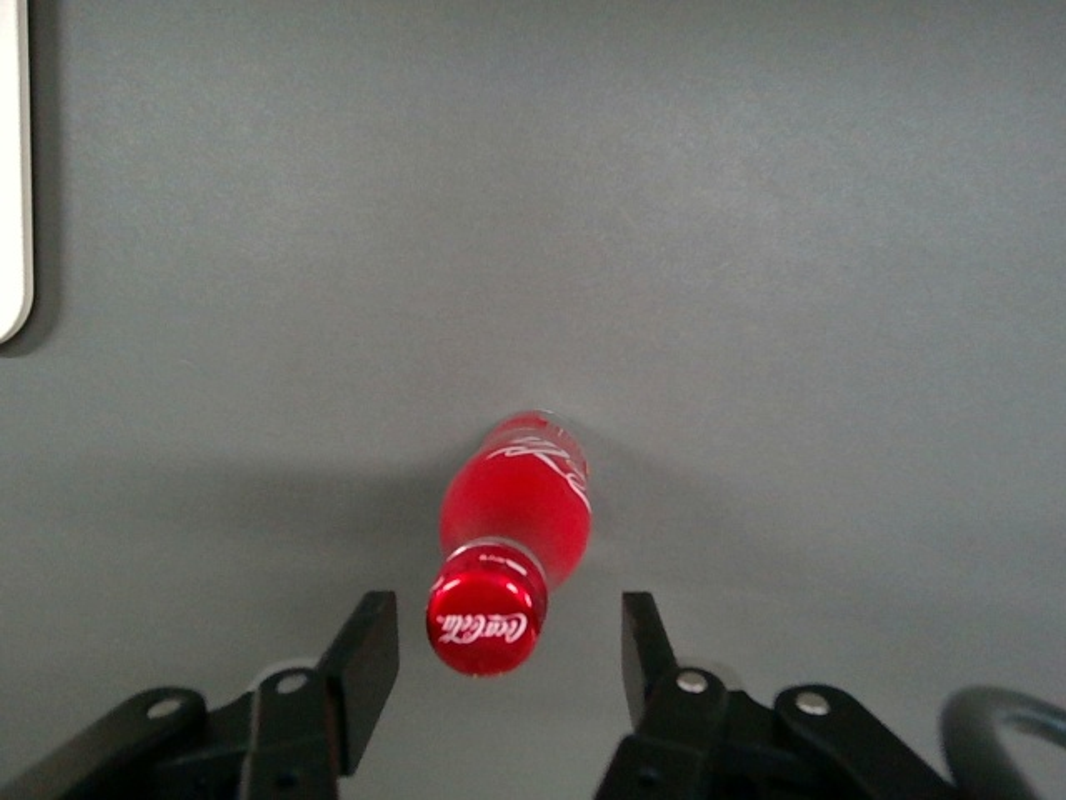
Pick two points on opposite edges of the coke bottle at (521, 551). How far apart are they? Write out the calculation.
True size ≈ 4.5 cm
Edges: (442, 509), (567, 576)
Size in pixels = √((567 - 442)² + (576 - 509)²) = 142 px
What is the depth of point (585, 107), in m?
0.308
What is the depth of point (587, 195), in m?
0.312
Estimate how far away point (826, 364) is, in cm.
31.5
